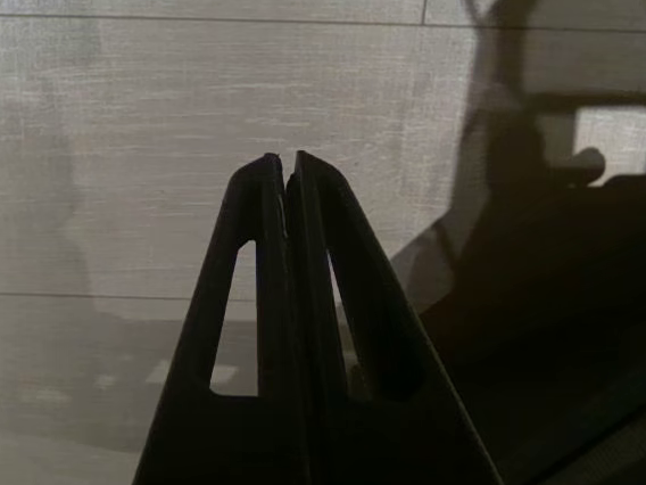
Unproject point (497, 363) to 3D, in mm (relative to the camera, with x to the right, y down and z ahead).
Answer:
(125, 87, 568)

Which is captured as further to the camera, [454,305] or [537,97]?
[454,305]

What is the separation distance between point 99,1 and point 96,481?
0.378 meters

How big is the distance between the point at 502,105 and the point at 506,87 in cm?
1.2

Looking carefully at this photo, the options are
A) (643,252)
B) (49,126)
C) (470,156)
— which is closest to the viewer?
(49,126)

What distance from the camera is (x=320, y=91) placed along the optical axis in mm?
463

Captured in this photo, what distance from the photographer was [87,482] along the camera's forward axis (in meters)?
0.587

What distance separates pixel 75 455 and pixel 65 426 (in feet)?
0.100

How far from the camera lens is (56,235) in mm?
485

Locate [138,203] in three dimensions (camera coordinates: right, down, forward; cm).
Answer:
(-12.3, -2.7, 48.2)

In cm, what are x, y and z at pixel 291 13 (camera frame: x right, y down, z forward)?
(-1.9, -13.7, 44.0)

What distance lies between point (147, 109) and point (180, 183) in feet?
0.177

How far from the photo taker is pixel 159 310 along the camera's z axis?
51.9 centimetres

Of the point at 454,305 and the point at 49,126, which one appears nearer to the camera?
the point at 49,126

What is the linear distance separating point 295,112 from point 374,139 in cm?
5.5

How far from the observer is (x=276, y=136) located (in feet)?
1.550

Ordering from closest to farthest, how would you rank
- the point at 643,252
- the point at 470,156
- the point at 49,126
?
the point at 49,126, the point at 470,156, the point at 643,252

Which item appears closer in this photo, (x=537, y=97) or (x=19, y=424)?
(x=537, y=97)

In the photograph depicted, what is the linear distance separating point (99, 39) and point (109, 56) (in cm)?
1.2

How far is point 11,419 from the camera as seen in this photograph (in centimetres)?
55.1

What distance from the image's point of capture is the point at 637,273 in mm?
546

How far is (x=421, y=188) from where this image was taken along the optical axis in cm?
50.0

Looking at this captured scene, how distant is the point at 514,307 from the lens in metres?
0.549
